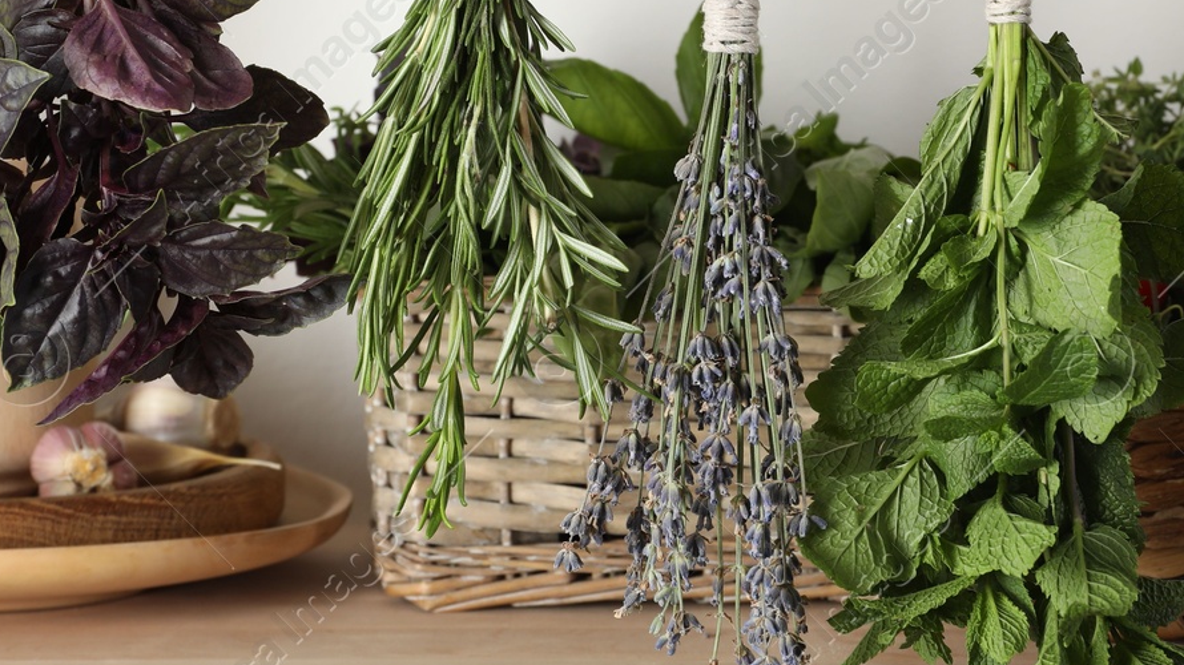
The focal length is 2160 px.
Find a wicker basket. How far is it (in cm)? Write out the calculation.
Position in the image: (515, 487)
Opposite edges: (375, 551), (852, 330)
Apparent size = √((852 - 375)² + (551 - 330)²) = 526 px
Physical size ≈ 21.6 cm
Distance = focal length × physical size / apparent size = 2160 × 21.6 / 526 = 88.7 cm
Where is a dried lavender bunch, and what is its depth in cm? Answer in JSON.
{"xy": [720, 347], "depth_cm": 78.3}
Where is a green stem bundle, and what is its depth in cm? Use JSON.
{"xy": [1010, 387], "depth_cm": 75.1}
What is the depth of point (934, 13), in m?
1.06
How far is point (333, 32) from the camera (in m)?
1.07
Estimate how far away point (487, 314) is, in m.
0.80
